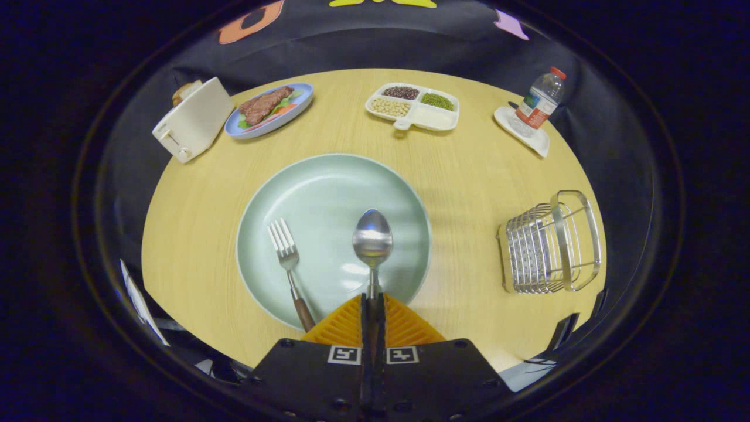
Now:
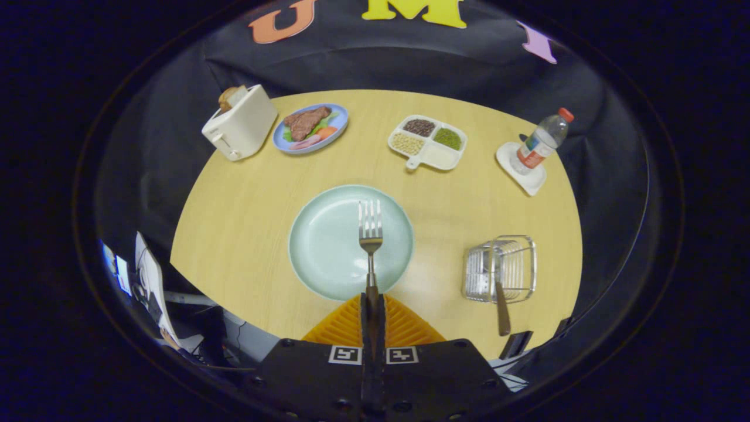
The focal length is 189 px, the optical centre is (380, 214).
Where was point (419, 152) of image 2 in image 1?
[406, 114]
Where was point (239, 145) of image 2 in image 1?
[188, 142]
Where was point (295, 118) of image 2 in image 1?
[251, 103]
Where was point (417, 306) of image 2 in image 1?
[451, 319]
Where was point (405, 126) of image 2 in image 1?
[384, 93]
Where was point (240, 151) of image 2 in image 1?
[190, 148]
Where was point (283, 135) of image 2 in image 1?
[238, 123]
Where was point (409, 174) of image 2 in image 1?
[399, 139]
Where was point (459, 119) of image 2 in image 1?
[443, 86]
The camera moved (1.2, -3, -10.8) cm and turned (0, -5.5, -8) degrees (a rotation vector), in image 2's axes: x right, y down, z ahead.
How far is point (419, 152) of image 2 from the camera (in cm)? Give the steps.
Same point in image 1: (406, 114)
Lens distortion: too large to triangulate
Estimated depth ~ 36.3 cm
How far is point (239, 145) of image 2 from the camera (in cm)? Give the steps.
Same point in image 1: (188, 142)
Lens distortion: too large to triangulate
Estimated depth ~ 33.0 cm
